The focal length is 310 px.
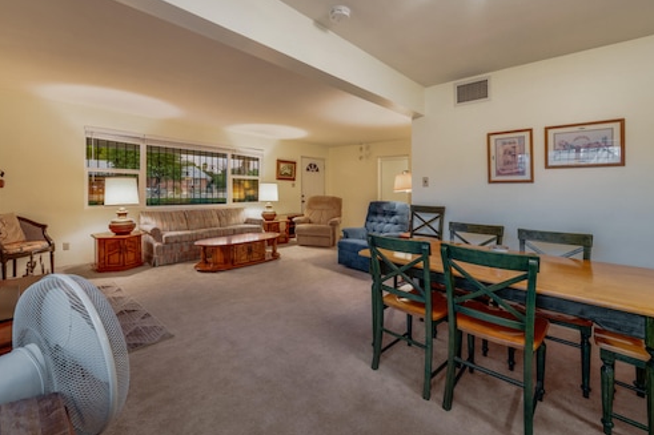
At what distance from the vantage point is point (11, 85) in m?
3.47

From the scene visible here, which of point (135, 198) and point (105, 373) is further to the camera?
point (135, 198)

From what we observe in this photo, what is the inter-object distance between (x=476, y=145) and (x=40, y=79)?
480cm

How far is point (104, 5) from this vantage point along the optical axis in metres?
1.91

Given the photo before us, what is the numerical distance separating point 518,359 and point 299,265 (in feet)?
10.2

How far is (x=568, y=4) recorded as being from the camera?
1.99 metres

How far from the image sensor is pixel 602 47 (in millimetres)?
2578

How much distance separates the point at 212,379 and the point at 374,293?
3.73ft

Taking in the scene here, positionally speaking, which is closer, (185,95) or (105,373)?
(105,373)

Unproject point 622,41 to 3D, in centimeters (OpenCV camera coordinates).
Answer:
(240, -144, 250)

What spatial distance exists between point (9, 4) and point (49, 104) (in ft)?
8.84

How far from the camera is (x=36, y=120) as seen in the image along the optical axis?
3.93 m

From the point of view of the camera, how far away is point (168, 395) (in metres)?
1.82

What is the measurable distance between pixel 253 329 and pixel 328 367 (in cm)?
81

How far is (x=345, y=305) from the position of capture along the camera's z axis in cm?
317

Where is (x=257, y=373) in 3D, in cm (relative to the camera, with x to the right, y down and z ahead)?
(-44, 98, 204)

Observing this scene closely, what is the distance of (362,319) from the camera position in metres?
2.82

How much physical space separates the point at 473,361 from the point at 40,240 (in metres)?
4.96

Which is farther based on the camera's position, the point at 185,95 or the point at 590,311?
the point at 185,95

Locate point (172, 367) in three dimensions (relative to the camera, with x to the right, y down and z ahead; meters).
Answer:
(-1.01, 0.97, 2.08)

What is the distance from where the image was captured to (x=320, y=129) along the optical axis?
5.87 meters

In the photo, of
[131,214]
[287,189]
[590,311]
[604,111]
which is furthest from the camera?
[287,189]

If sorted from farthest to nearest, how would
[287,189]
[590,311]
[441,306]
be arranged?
1. [287,189]
2. [441,306]
3. [590,311]
